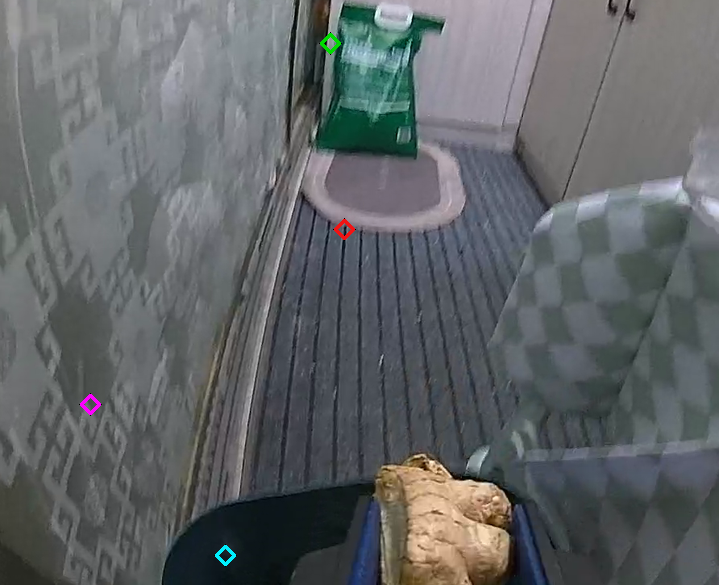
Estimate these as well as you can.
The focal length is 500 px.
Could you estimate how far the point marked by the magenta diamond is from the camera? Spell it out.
Twenty-four centimetres
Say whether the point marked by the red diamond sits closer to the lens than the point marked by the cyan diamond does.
No
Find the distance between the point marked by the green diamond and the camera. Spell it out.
One hundred twenty-three centimetres
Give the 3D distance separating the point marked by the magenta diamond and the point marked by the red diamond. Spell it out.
Eighty centimetres
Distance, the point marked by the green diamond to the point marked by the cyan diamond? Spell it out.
One hundred twenty-eight centimetres
